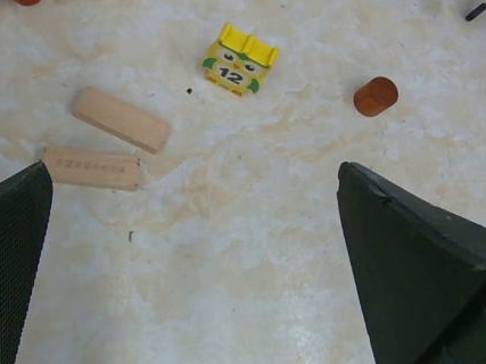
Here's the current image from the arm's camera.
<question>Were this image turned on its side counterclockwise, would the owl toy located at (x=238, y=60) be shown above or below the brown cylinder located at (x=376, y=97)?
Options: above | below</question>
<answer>below</answer>
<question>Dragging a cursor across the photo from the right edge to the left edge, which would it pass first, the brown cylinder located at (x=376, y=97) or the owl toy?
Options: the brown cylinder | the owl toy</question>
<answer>the brown cylinder</answer>
